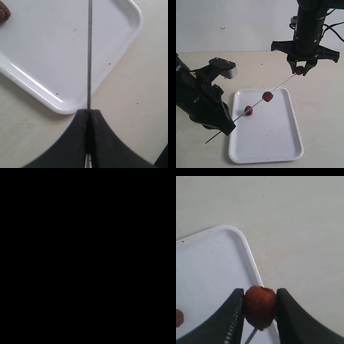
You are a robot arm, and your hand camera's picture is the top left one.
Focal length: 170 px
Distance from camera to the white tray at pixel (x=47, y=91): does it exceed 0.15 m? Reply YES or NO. YES.
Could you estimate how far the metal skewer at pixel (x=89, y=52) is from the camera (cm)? 24.5 cm.
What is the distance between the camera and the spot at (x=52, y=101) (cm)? 23.2 cm.
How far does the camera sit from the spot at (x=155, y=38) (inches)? 10.8 in.
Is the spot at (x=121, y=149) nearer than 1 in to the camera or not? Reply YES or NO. NO.
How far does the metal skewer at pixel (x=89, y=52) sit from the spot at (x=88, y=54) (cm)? 0.3 cm.
